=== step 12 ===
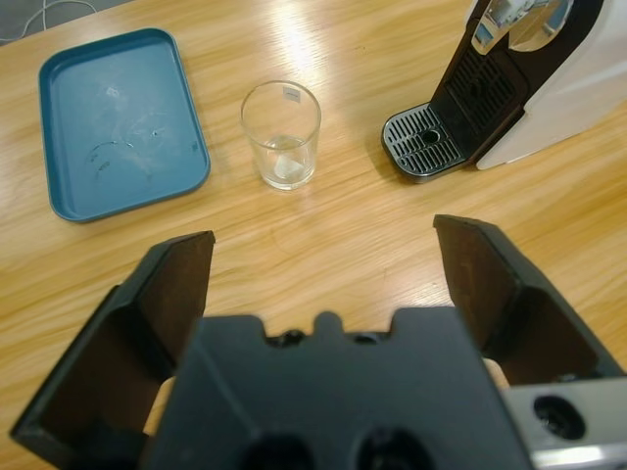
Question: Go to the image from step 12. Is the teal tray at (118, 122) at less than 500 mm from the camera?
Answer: Yes.

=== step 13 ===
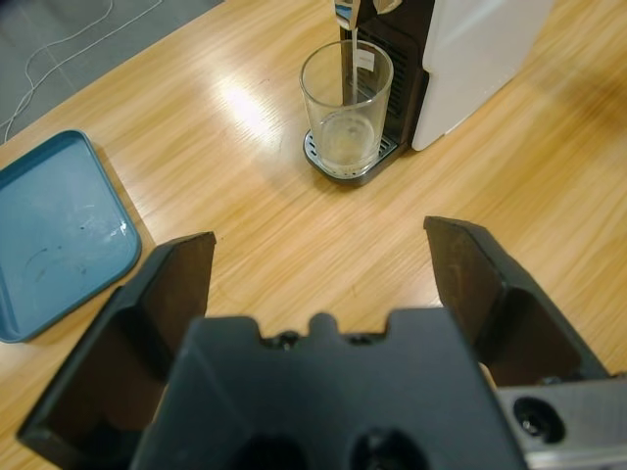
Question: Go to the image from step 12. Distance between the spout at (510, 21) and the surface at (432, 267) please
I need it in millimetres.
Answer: 213 mm.

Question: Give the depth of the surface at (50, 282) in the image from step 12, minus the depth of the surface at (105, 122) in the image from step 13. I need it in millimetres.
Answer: -90 mm.

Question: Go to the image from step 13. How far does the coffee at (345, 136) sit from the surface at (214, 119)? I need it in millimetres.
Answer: 209 mm.

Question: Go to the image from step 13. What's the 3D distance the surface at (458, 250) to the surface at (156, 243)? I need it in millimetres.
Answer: 307 mm.

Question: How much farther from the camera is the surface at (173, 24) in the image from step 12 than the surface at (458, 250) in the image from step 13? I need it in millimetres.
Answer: 282 mm.

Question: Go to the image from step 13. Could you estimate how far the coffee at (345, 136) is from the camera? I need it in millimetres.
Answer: 246 mm.

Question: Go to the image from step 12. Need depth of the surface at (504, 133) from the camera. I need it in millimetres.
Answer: 279 mm.

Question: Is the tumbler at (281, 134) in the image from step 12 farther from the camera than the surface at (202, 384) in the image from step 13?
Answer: Yes.

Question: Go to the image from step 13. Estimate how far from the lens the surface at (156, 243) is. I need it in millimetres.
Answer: 310 mm.

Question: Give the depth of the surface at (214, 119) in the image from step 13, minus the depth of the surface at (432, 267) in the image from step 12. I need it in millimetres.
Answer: 51 mm.

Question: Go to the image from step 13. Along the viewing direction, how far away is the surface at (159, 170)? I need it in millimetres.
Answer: 346 mm.

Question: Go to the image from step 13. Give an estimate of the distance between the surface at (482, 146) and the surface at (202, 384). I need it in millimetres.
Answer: 361 mm.

